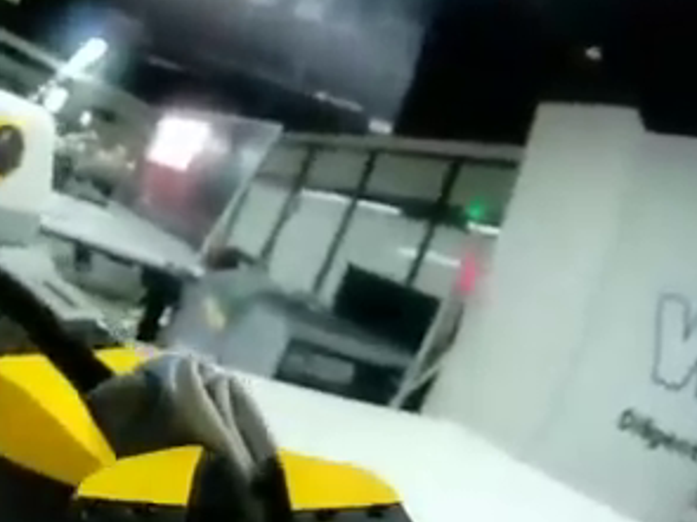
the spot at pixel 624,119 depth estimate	2.85 m
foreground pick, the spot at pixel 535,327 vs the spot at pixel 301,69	the spot at pixel 301,69
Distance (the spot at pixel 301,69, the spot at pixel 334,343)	1.90 m
